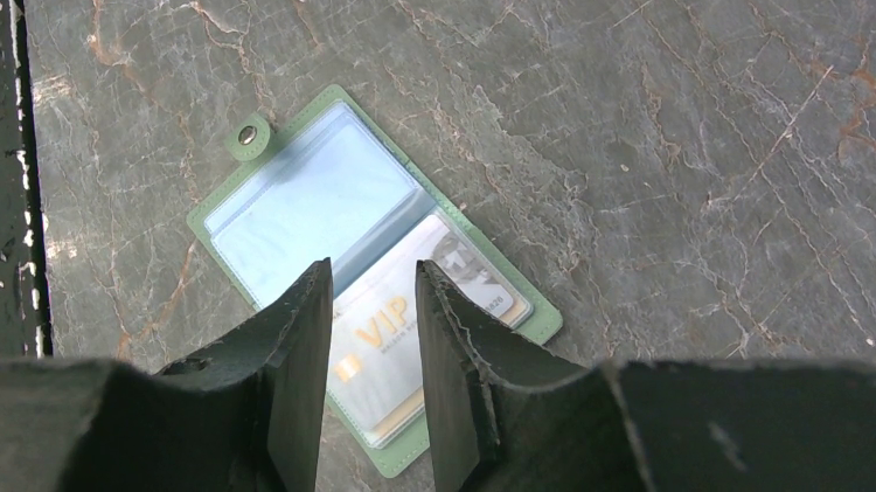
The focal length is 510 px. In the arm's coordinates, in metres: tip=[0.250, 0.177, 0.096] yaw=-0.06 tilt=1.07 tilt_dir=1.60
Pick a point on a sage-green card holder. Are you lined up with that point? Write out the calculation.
Sage-green card holder: at (327, 194)
Where the gripper would land, going straight down: (402, 282)
Error right in the picture ≈ -0.036 m
Error up in the picture ≈ 0.041 m
Picture right, in the arm's axes = (cos(yaw), sin(yaw)) = (cos(-0.06), sin(-0.06)) = (0.998, -0.060)
Picture up, in the arm's axes = (-sin(yaw), cos(yaw)) = (0.060, 0.998)
Move = error right × picture right + error up × picture up = -0.036 × (0.998, -0.060) + 0.041 × (0.060, 0.998) = (-0.033, 0.043) m
Goal = tip + move = (0.250, 0.177) + (-0.033, 0.043) = (0.217, 0.220) m
Distance to move = √((-0.033)² + 0.043²) = 0.054 m
Lined up (within 0.02 m)? 0.054 ≥ 0.02, so no
